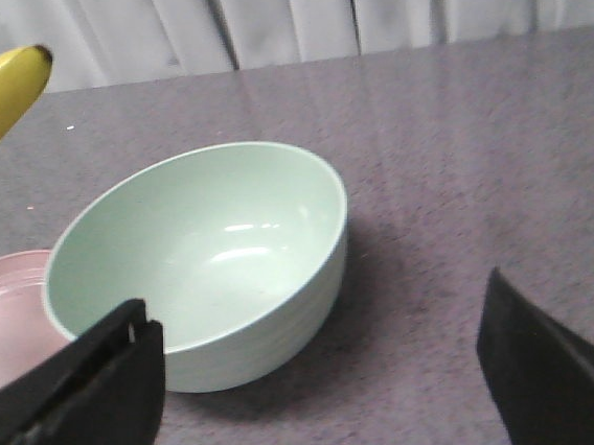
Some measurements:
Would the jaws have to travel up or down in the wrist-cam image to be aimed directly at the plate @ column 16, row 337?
down
